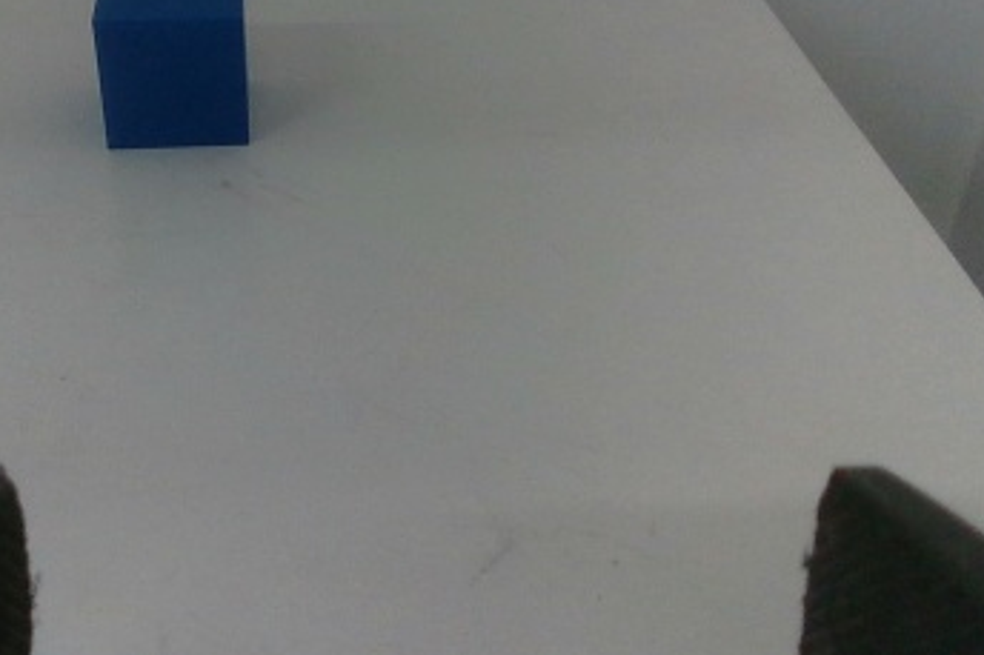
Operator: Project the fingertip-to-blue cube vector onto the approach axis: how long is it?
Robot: ~0.35 meters.
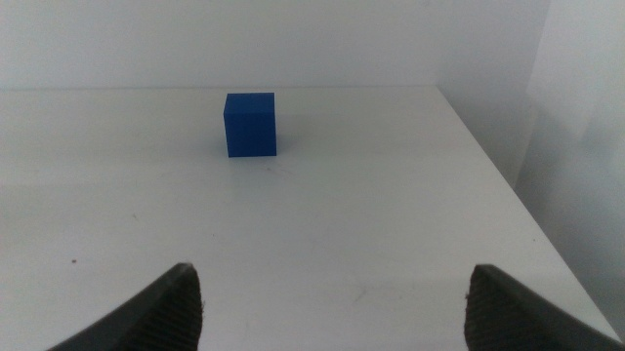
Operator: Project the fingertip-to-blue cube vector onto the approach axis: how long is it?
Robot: ~0.35 meters.
